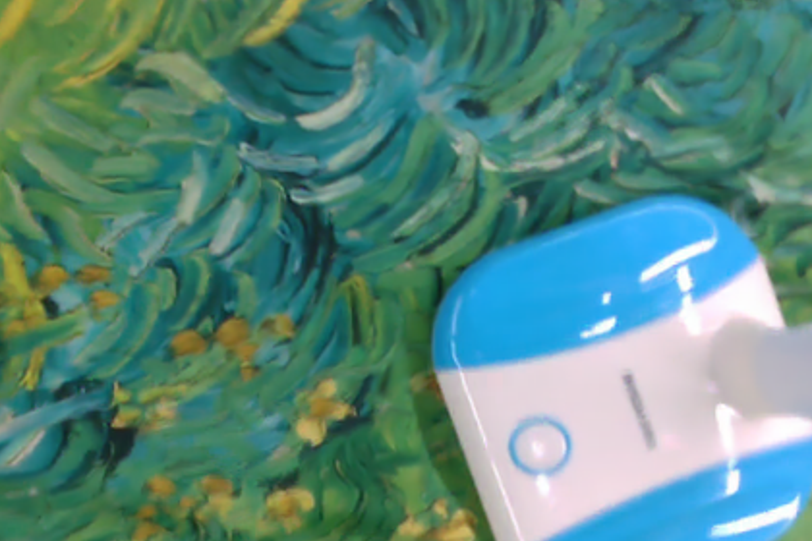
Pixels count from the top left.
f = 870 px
Would you say the button at (540, 443) is wider than 10 millimetres? Return JSON.
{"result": true}
